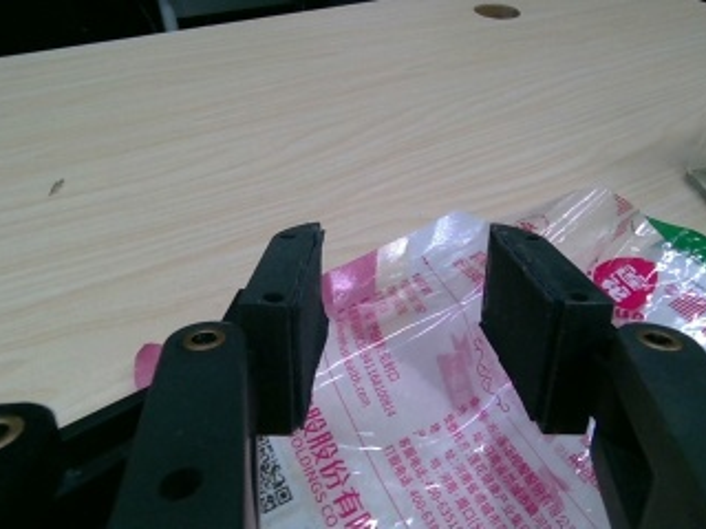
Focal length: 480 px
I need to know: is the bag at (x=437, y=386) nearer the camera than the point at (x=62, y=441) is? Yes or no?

No.

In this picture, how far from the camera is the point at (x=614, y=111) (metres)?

0.354 m.

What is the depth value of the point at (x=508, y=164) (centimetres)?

30.3 cm.

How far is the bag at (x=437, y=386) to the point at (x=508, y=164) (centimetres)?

20.1 cm.

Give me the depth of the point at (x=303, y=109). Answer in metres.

0.350 m.

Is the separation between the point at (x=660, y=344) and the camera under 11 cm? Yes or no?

Yes.

